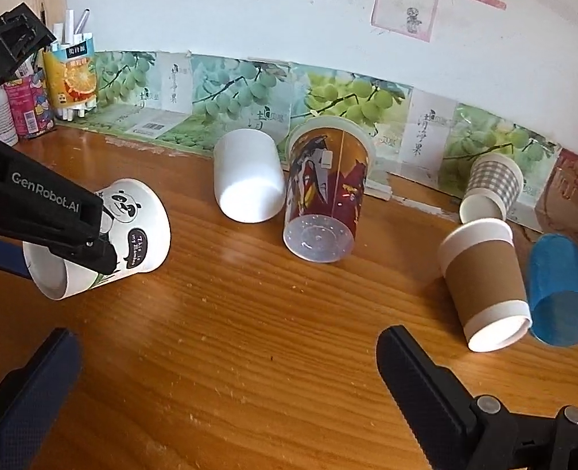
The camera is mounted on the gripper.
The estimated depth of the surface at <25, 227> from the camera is 108mm.
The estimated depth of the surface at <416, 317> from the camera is 260mm.
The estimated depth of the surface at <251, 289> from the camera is 265mm.
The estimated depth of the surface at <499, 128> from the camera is 372mm.
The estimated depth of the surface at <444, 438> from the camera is 69mm.
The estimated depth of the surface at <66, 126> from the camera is 465mm.
